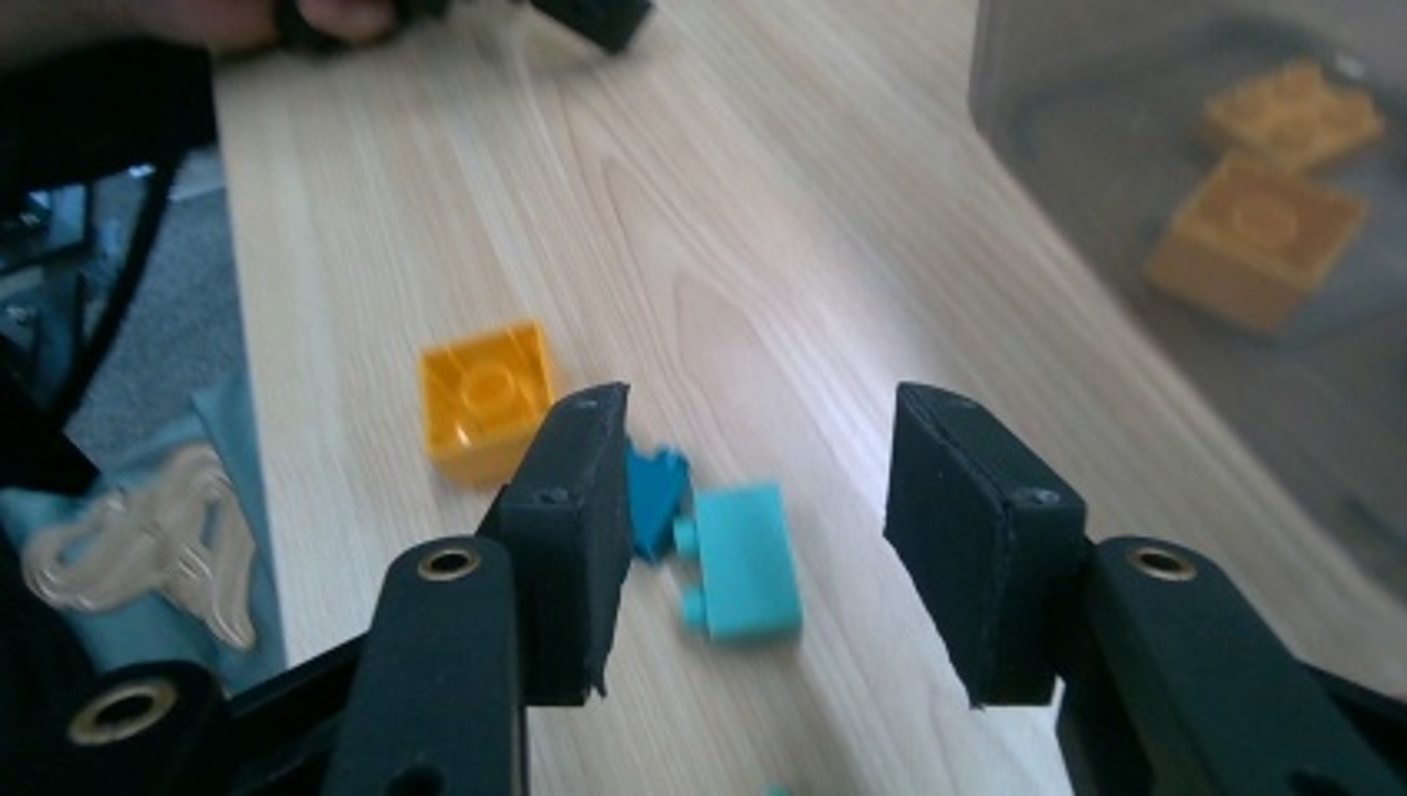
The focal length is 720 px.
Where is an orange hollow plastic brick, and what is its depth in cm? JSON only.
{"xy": [1262, 230], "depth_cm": 14.1}
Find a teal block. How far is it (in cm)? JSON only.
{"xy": [744, 601], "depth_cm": 14.7}
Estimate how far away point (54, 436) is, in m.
0.367
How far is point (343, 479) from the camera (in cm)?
19.0
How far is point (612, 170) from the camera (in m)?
0.241
